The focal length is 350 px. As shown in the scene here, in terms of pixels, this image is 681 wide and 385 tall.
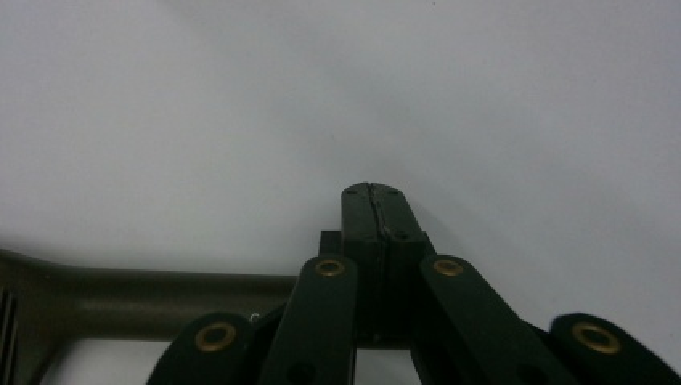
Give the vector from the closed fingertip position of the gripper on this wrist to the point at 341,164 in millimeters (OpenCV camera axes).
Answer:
(-8, -16, 7)

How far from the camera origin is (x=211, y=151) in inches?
4.59

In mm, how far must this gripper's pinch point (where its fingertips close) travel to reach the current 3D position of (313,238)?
19

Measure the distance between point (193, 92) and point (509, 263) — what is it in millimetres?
123

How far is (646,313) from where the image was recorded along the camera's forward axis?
0.381ft

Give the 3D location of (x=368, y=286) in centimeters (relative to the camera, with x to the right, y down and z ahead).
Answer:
(0.6, 2.1, 7.7)

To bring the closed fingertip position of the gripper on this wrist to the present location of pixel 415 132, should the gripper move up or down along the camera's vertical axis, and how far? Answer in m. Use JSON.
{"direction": "up", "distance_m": 0.028}

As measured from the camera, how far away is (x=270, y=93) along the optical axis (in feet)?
0.403

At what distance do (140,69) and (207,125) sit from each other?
32mm

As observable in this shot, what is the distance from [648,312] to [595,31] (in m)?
0.108

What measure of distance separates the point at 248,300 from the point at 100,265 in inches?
1.94

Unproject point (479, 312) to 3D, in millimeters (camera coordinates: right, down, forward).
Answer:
(23, 20, 58)

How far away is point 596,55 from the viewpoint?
13.8cm

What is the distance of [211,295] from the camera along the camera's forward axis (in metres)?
0.087

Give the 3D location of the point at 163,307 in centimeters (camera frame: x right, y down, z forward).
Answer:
(-4.4, 2.8, 8.5)

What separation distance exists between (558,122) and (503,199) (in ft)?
0.127

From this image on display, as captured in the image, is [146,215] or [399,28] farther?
[399,28]

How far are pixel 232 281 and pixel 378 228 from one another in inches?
1.57

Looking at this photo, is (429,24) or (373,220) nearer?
(373,220)

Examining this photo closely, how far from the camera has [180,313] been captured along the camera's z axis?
0.086m

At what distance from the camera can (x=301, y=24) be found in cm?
13.0

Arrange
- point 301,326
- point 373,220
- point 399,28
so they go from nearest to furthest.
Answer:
point 301,326 → point 373,220 → point 399,28

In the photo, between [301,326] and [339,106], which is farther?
[339,106]

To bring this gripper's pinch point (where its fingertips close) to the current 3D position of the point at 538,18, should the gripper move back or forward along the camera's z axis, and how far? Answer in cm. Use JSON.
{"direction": "forward", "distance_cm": 2.7}

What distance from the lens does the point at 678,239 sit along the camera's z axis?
0.123 meters

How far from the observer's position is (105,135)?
0.377 feet

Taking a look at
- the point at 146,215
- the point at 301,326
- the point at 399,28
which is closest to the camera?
the point at 301,326
